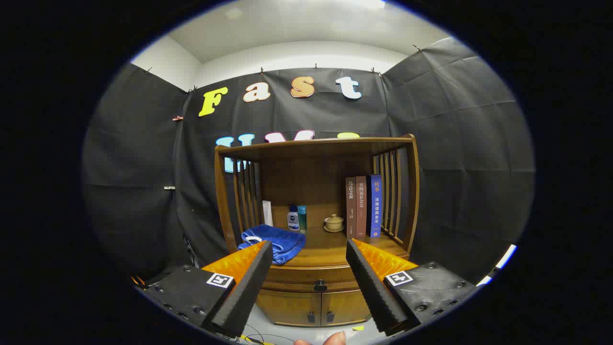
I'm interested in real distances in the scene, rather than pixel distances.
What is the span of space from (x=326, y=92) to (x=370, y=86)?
0.42 m

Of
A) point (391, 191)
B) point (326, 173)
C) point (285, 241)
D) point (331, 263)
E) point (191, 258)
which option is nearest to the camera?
point (331, 263)

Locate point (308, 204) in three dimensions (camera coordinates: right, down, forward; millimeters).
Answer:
(-7, 134, 709)

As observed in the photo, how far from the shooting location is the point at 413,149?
35.7 centimetres

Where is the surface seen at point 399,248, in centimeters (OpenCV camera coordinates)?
(28.4, 25.5, 39.2)

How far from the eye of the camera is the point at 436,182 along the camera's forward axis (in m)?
0.72

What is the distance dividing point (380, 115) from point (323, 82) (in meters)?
0.57

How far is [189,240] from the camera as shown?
0.95 metres

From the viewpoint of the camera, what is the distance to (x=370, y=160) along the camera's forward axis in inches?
27.37

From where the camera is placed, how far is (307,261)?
400 mm

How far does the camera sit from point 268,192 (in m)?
0.72

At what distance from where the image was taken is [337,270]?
0.35 m

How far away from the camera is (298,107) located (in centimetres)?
108.2

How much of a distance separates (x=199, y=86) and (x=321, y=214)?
1888mm

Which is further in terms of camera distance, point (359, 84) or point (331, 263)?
point (359, 84)

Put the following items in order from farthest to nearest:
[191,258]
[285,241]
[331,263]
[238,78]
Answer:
[238,78], [191,258], [285,241], [331,263]

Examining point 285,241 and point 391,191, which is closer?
point 285,241

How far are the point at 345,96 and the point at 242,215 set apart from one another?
1210 mm

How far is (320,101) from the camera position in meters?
1.09

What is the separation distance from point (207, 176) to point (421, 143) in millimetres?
1558

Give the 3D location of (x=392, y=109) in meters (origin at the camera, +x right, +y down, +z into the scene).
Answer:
(0.686, -0.659, 1.049)

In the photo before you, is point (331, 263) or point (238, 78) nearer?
point (331, 263)

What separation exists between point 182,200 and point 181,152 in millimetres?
472
